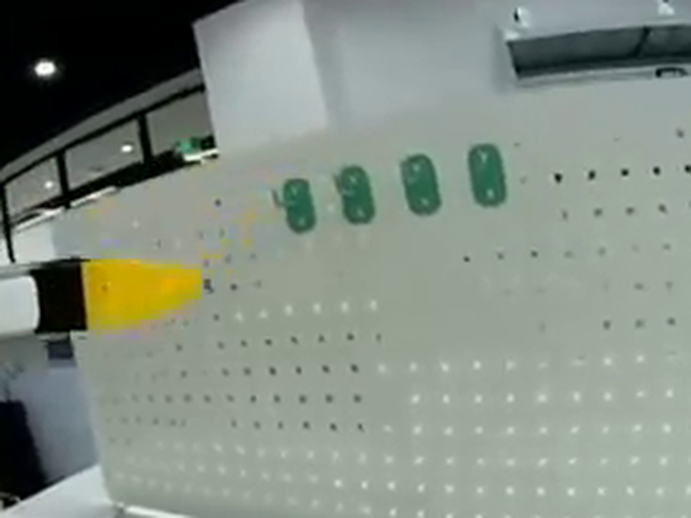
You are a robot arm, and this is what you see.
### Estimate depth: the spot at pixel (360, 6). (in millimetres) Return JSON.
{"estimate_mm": 2879}

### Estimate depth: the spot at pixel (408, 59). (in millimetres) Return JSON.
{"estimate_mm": 2809}

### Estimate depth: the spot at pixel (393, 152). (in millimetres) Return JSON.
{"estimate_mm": 403}

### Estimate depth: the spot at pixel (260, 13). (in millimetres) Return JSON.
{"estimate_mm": 2826}

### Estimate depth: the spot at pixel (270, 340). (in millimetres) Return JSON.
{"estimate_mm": 460}

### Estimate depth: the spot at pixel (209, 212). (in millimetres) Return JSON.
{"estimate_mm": 467}

